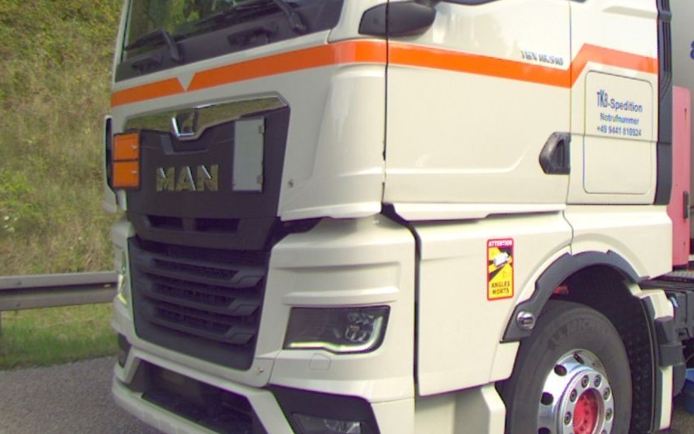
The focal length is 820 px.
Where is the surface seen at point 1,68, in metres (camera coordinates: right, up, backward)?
(-6.50, 2.70, -15.47)

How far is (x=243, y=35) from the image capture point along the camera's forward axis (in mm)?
3576

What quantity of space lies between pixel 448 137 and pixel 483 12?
539 mm

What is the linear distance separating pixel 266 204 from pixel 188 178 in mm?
712

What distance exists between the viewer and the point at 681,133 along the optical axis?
4.98m

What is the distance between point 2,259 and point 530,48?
940 centimetres

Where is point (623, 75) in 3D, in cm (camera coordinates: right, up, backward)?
(137, 67, -401)

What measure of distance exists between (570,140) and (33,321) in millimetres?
8163

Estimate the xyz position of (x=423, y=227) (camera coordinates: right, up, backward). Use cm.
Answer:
(31, -4, -326)

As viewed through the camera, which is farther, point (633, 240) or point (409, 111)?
point (633, 240)

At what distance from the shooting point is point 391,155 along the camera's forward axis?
122 inches

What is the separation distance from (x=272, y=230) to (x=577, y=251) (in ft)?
4.64

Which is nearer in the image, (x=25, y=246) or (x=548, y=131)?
(x=548, y=131)

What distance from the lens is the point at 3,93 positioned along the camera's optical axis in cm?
1486

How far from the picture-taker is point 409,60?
3.16 m

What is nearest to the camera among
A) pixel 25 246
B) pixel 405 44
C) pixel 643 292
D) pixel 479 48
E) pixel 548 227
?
pixel 405 44

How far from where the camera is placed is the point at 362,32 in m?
3.11

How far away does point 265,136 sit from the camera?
346 centimetres

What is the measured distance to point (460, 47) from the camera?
332 centimetres

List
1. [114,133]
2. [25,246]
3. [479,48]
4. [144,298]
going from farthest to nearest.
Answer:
[25,246]
[114,133]
[144,298]
[479,48]

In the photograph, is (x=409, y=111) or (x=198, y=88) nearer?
(x=409, y=111)

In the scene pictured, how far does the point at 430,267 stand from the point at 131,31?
256cm

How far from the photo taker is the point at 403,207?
317cm
